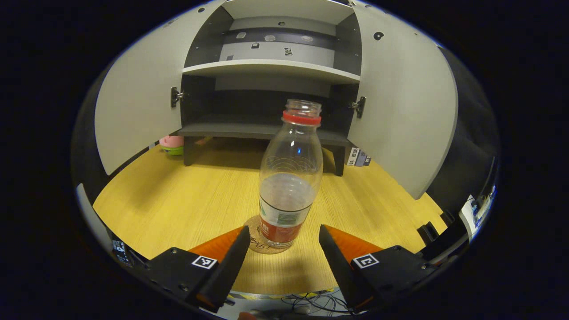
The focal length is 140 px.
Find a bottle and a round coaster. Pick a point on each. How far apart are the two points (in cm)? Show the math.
Bottle: pixel (291, 165), depth ≈ 10.7 cm
Round coaster: pixel (259, 247), depth ≈ 17.7 cm
Offset in the image plane ≈ 15.1 cm
Depth offset = 17.7 − 10.7 = 7.0 cm
Total distance = √(offset in the image plane² + depth offset²) = √(15.1² + 7.0²) = 16.6 cm
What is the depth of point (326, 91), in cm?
47.7
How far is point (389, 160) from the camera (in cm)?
18.8
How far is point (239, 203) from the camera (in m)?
0.26
